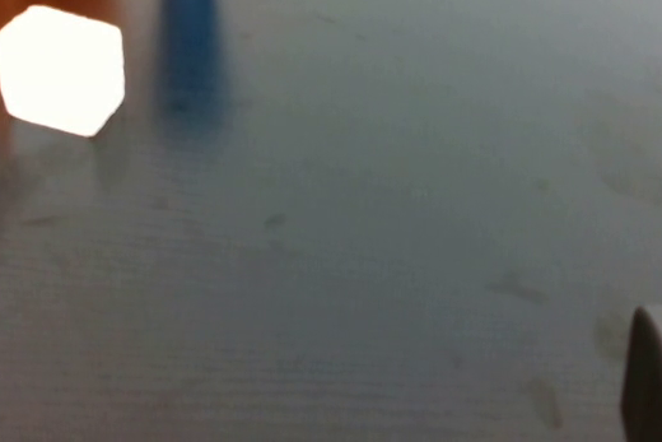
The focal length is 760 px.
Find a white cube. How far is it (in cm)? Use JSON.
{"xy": [61, 68], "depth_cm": 26.7}
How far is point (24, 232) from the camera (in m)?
0.24
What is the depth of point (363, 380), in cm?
22.2
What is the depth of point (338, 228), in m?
0.27
